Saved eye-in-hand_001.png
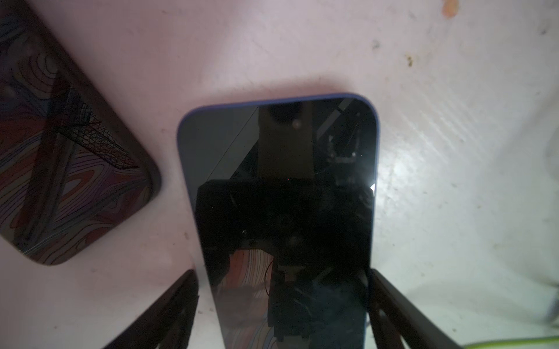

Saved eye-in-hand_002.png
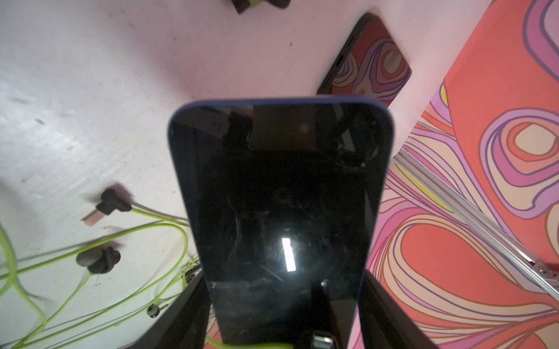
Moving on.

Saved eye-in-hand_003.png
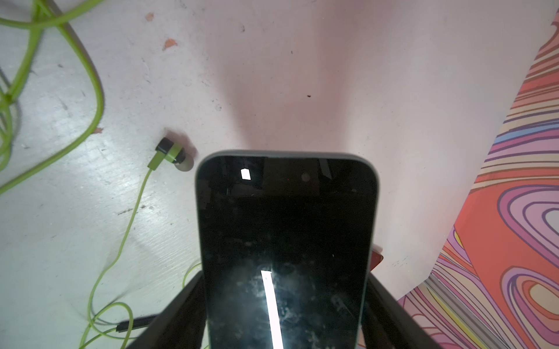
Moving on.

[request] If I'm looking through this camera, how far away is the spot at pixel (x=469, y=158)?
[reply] 329 mm
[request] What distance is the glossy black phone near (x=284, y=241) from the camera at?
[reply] 81 mm
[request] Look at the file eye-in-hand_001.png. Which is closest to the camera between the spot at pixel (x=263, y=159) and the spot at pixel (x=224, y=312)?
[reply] the spot at pixel (x=263, y=159)
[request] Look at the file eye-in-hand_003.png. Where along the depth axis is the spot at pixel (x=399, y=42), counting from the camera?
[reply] 161 mm
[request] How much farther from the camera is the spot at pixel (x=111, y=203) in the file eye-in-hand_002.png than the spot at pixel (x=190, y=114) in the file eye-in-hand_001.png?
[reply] 42 mm
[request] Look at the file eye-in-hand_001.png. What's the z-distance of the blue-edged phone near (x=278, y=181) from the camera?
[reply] 77 mm
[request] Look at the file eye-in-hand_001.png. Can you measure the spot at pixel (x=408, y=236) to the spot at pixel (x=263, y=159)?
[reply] 74 mm
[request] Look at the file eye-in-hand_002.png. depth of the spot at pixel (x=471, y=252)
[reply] 532 mm
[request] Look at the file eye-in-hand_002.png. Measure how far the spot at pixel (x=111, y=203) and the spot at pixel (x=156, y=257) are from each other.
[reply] 99 mm
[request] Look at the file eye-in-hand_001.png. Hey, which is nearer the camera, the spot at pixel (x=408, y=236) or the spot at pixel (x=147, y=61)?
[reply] the spot at pixel (x=147, y=61)
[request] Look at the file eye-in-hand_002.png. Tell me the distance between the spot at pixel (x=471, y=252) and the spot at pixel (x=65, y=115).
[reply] 793 mm
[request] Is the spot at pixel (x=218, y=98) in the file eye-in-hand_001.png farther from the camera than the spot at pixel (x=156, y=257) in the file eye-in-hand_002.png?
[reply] no
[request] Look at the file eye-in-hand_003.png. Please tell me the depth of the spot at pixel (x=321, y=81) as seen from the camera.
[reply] 151 mm
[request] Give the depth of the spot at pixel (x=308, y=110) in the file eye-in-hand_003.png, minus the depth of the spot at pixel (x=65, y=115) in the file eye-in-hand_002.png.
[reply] 80 mm
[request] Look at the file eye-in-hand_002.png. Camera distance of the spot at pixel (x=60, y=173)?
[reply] 92 mm
